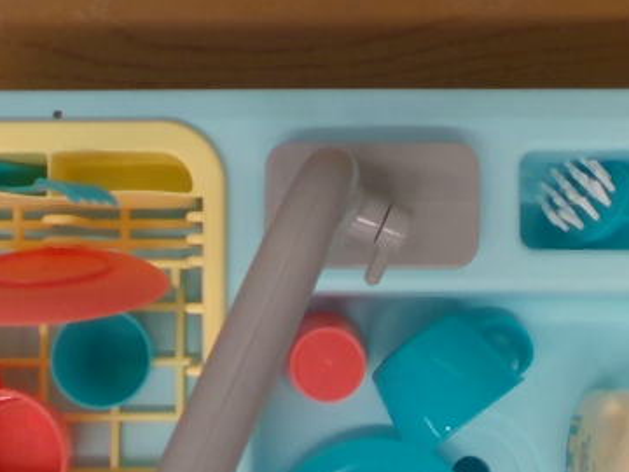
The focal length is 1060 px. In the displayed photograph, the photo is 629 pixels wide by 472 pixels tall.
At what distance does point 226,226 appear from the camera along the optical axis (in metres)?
0.426

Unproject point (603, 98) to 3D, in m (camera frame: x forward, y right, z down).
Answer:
(0.433, 0.114, -0.054)

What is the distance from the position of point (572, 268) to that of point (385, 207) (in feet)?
0.311

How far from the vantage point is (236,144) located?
1.407 feet

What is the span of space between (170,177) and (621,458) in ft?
0.683

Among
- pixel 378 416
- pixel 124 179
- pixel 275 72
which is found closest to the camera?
pixel 124 179

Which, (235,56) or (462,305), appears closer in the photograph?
(462,305)

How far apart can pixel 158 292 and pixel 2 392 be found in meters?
0.083

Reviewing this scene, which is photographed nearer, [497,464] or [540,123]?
[540,123]

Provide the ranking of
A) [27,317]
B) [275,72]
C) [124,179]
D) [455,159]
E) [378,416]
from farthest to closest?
[275,72]
[378,416]
[124,179]
[455,159]
[27,317]

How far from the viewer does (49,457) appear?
45.7 centimetres

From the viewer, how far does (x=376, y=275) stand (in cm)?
38.3

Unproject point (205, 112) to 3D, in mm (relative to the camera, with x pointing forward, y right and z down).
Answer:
(429, -44, -50)

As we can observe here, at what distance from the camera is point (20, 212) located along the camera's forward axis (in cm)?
45.7

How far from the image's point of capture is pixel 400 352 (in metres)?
0.450

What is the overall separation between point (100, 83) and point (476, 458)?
25.7 centimetres

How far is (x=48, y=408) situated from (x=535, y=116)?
0.231 meters

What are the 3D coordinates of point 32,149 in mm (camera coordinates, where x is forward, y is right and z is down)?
(423, -113, -35)

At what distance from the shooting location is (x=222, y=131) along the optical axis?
1.408 ft

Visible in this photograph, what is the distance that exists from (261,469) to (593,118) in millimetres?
203

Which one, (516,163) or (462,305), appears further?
(462,305)

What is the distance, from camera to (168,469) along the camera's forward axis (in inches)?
9.23

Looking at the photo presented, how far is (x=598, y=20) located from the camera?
53.4 centimetres
